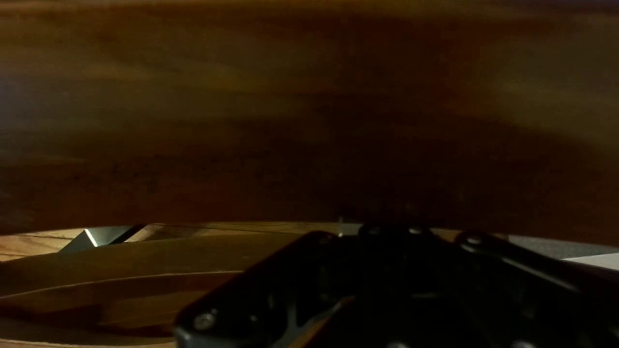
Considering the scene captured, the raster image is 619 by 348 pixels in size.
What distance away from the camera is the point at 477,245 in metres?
0.117

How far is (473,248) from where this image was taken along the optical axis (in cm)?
11.7

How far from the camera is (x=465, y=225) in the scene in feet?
0.479

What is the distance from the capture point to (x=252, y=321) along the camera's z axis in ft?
0.286

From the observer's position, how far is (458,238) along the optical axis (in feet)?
0.405

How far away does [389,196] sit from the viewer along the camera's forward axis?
0.462 feet

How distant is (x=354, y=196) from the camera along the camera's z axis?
0.463ft

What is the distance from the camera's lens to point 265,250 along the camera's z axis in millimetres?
175
